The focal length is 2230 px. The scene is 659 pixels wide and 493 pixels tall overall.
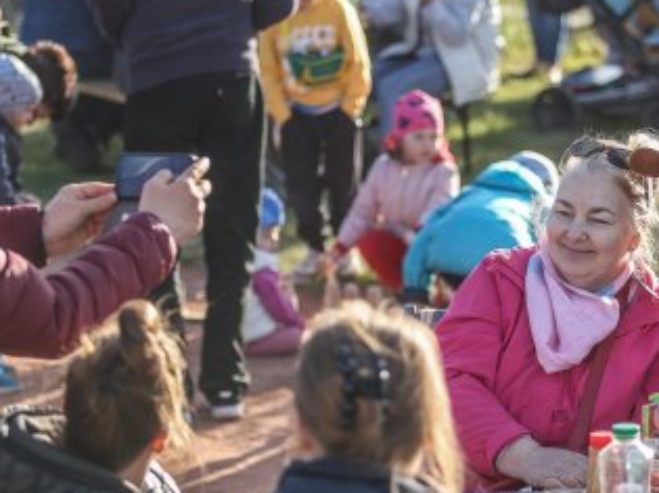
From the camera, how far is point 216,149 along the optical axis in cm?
783

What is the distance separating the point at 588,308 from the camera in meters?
4.72

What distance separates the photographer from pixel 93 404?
364cm

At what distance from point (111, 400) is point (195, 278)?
674cm

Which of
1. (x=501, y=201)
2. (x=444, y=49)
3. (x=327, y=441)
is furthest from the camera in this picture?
(x=444, y=49)

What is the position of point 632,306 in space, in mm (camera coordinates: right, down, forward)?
(651, 128, 4773)

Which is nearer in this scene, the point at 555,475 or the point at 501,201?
the point at 555,475

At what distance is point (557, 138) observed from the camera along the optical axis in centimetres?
1295

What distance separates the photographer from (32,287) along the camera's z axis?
364 centimetres

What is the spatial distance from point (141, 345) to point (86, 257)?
29 cm

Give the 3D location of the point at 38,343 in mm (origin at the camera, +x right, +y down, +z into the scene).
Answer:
(-477, 160, 3672)

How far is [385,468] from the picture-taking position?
3.04m

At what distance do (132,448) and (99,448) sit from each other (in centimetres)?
6

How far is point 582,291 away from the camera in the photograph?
4.77 m

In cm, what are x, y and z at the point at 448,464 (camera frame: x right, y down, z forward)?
(17, 31, 315)

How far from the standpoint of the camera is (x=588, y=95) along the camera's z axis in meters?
12.9

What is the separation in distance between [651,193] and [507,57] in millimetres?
11212

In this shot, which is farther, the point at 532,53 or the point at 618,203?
the point at 532,53

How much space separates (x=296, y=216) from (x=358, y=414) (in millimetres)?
7436

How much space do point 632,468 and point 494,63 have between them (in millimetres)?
8003

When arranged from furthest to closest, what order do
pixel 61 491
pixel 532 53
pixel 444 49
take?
pixel 532 53
pixel 444 49
pixel 61 491

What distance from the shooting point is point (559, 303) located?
15.5ft
